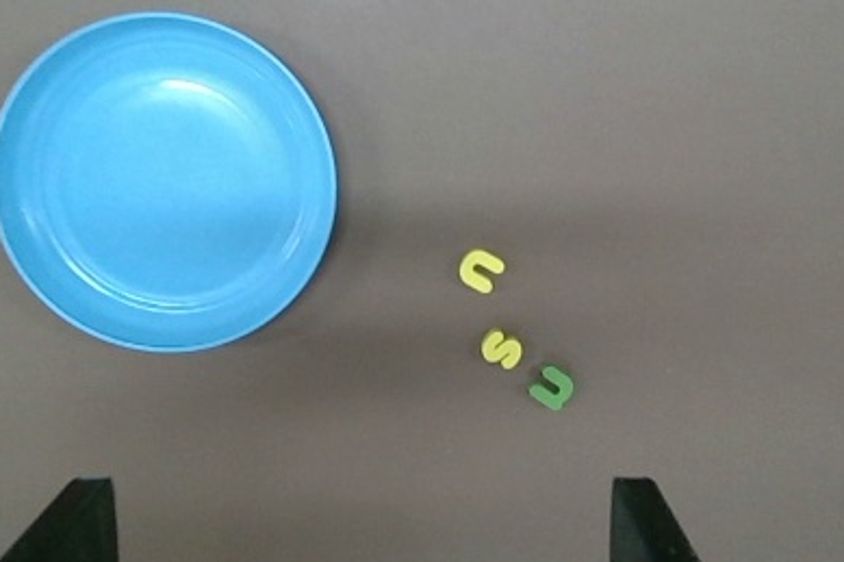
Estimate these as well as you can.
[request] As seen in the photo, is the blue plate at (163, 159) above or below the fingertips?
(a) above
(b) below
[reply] (a)
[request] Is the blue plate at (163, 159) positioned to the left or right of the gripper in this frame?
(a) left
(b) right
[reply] (a)
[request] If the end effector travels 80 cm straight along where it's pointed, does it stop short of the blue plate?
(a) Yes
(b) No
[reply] (b)
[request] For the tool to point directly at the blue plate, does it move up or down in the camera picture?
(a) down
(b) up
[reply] (b)
